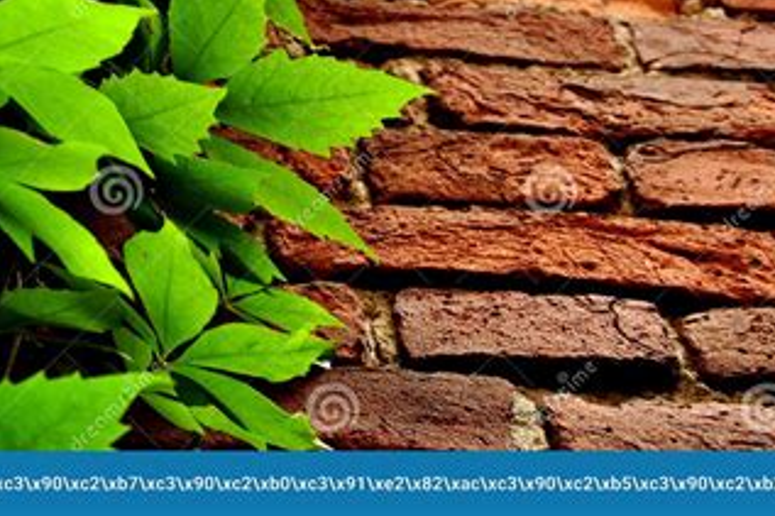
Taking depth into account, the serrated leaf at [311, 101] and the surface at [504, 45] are 0.29m apart.
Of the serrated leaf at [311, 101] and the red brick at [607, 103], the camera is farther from the red brick.
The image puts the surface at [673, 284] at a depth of 1.36m.
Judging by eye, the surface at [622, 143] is 1.44m from the camera.
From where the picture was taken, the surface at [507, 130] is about 1.44m away.
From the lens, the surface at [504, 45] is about 1.50m away.
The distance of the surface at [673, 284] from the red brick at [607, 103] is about 0.15m.
